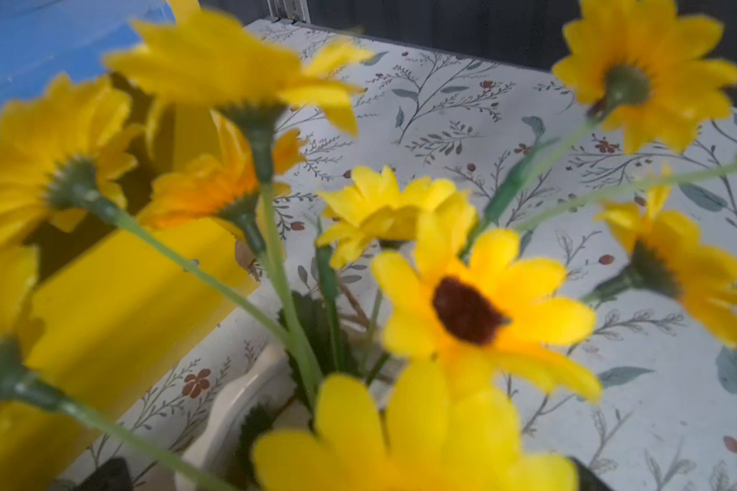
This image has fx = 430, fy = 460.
Which image half, right or left, should the arm drop a lid in so it is on the other side from the sunflower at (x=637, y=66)?
a. left
b. right
Answer: a
If the sunflower were pushed a little toward the right edge of the frame, would it get farther from the centre?
a. no
b. yes
Answer: b
